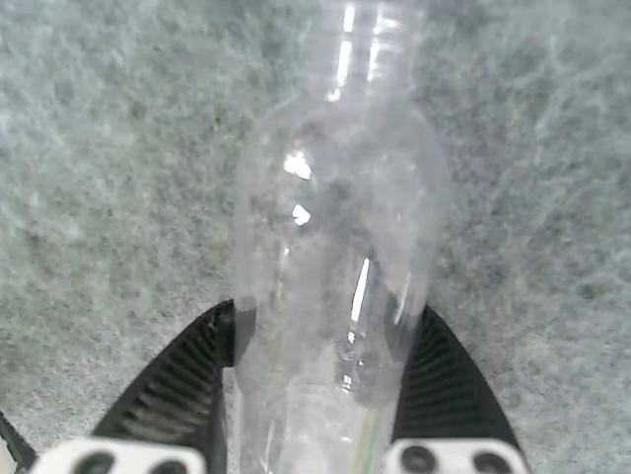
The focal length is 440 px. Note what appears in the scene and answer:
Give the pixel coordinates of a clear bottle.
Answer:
(335, 218)

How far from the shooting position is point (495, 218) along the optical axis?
4.19 inches

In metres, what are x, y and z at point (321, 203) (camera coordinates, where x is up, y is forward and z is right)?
(0.008, 0.103, -0.001)

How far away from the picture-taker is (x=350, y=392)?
0.12 m

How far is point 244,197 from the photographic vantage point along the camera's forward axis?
0.375 ft

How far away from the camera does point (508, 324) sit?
11.9 cm

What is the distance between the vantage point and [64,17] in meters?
0.10

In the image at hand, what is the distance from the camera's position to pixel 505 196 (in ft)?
0.34

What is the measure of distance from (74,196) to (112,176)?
1.5 cm

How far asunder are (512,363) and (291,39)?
10.3cm

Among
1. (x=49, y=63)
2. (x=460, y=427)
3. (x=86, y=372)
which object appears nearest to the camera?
(x=460, y=427)

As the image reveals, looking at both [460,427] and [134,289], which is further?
[134,289]

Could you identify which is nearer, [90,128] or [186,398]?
[186,398]

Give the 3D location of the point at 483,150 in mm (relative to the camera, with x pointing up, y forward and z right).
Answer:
(20, 100, 36)

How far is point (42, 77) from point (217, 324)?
0.247ft

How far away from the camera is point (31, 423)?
0.18 meters

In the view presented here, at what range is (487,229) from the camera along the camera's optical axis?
108mm

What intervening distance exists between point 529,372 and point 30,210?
0.492 ft
